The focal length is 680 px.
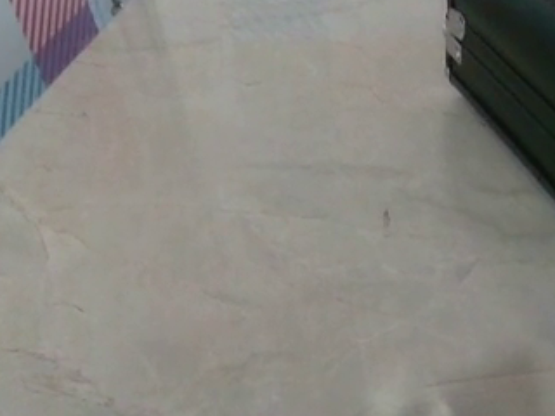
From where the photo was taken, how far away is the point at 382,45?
15.41 inches

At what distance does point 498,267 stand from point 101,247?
0.533 feet

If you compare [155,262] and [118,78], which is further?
[118,78]

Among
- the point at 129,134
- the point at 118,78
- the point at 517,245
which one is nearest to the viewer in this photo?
the point at 517,245

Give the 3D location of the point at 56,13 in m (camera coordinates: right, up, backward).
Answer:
(-0.168, 0.147, -0.518)

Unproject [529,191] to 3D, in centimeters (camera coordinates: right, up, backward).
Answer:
(10.1, 0.6, -27.7)

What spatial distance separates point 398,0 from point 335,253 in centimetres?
22.5

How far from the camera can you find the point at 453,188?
0.942 feet

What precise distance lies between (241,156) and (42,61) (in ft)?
0.819

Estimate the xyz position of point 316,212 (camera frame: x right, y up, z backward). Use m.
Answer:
(0.016, -0.002, -0.288)

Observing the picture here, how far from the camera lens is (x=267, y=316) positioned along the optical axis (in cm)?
24.7

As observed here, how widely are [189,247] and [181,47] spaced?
18.9 cm

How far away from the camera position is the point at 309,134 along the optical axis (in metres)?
0.334

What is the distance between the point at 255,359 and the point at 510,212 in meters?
0.117

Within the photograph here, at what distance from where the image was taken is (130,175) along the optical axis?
1.085ft

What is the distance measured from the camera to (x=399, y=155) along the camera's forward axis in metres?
0.310

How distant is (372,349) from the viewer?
229 millimetres

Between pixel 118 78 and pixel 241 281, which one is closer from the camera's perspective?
pixel 241 281

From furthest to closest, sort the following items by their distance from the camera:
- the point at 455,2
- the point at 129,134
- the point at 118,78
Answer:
the point at 118,78
the point at 129,134
the point at 455,2

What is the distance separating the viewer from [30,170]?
13.67 inches

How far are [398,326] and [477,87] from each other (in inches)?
4.85

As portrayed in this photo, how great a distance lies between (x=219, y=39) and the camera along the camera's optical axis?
0.431 meters
